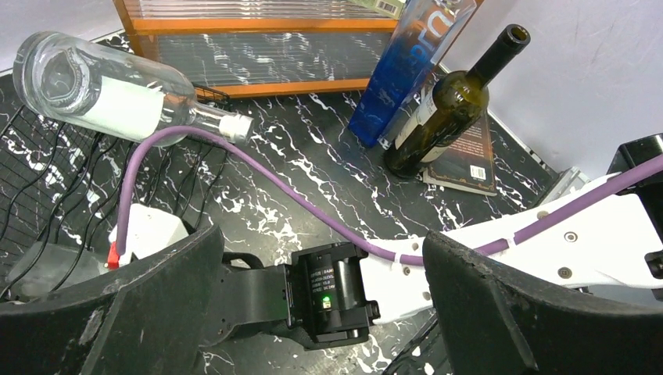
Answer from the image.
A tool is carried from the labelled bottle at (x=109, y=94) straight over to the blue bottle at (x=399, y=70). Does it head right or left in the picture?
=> right
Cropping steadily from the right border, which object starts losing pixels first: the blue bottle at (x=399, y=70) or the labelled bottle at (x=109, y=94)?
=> the blue bottle
